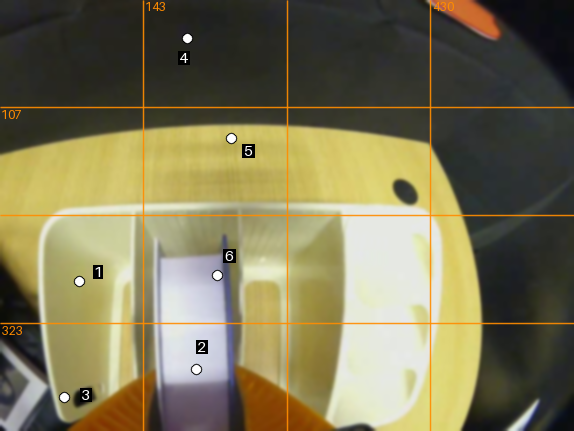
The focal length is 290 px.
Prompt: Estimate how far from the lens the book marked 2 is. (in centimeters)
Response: It's 11.0 centimeters away.

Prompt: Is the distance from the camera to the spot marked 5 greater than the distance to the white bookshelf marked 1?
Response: yes

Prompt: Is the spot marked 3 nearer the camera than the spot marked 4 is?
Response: yes

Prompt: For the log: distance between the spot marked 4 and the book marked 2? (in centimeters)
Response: I'd say 34.7 centimeters.

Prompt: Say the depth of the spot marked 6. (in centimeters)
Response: Its depth is about 13.7 centimeters.

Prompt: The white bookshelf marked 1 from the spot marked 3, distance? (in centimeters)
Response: Around 14.2 centimeters.

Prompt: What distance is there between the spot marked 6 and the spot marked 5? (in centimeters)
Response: ~37.0 centimeters

